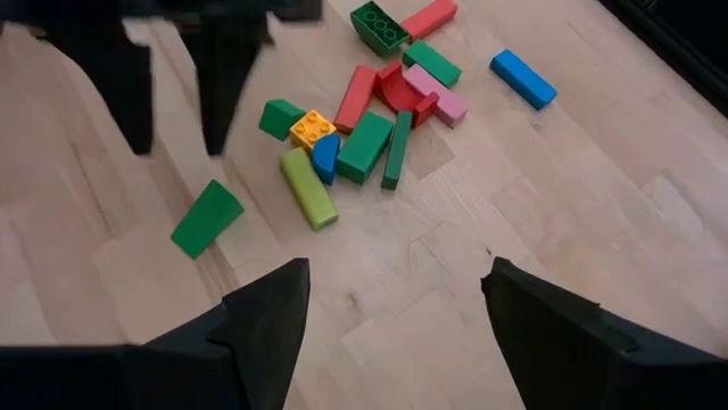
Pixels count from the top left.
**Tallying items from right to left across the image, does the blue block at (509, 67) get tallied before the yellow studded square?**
Yes

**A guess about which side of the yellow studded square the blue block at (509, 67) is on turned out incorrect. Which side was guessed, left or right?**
Left

